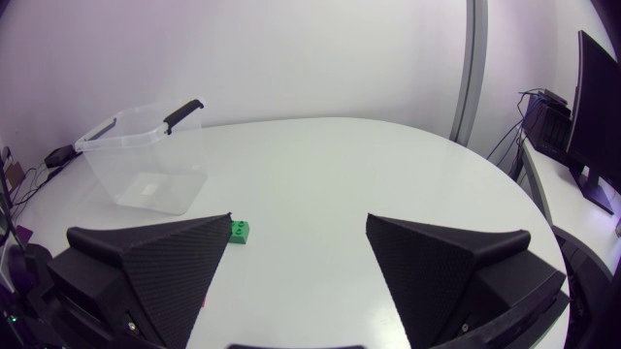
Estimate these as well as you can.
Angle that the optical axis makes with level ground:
36°
